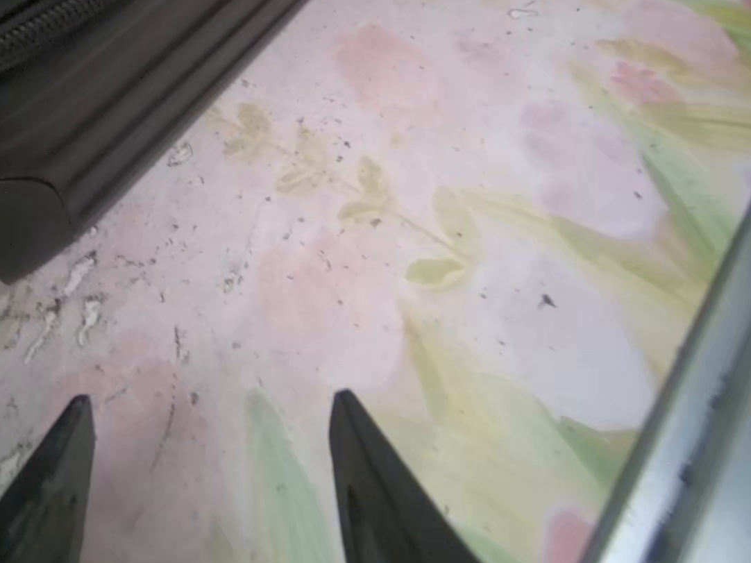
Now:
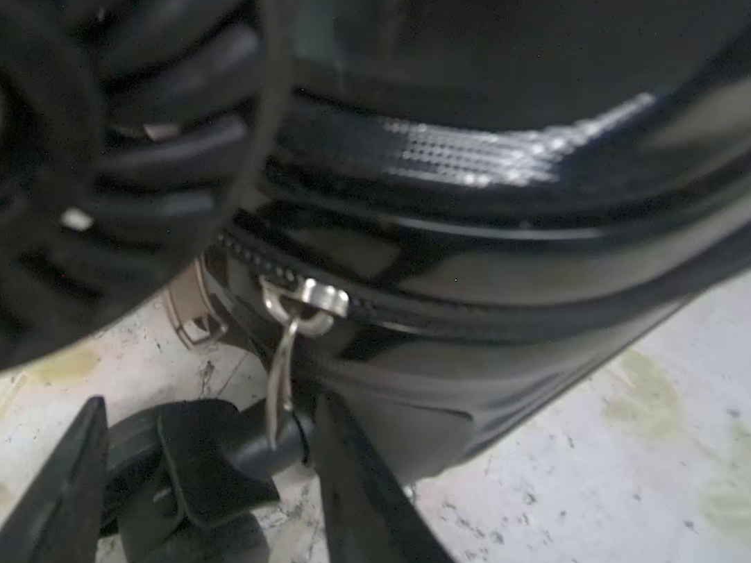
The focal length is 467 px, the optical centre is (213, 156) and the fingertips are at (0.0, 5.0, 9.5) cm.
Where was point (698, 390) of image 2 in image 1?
[282, 114]
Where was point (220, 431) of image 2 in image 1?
out of view
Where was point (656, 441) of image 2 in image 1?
[254, 156]
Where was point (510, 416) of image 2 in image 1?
[88, 170]
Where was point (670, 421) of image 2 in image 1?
[263, 140]
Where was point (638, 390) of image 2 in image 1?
[247, 128]
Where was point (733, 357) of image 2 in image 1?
[304, 85]
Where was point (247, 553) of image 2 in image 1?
out of view
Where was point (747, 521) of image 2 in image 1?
[299, 182]
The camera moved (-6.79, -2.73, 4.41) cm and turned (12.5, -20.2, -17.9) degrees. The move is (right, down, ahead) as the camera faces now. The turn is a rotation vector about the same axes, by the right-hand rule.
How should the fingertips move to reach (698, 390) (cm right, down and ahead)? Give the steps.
Match in image 1: (282, 114)
Lens distortion: small
With the camera's turn undone = (282, 114) rotated by (-12.5, 20.2, 17.9) degrees = (461, 272)
Parallax in x = 461 - 698 = -237 px
Pixels from centre = 461 - 213 = 248 px
Depth = (focal length * move right - pixels from centre * move ahead) / parallax = (467 * (-6.79) - 248 * 4.41) / (-237) = (-3170.93 - 1093.68) / (-237) = -4264.61 / (-237) = 18.0 cm
Right of the camera ~ 18.8 cm
Down from the camera ~ 8.5 cm
Offset = (right, down, depth) - fingertips = (18.8, 8.5, 18.0) - (0.0, 5.0, 9.5) = (18.8, 3.5, 8.5) cm
Between the fingers? no
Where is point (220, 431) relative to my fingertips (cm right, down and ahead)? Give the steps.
Match in image 1: out of view, so can't triangulate
Depth by eye ~ 13.0 cm
Right of the camera ~ 0.2 cm
Down from the camera ~ 7.2 cm
Offset = (right, down, depth) - fingertips = (0.2, 7.2, 13.0) - (0.0, 5.0, 9.5) = (0.2, 2.2, 3.5) cm
Between the fingers? no
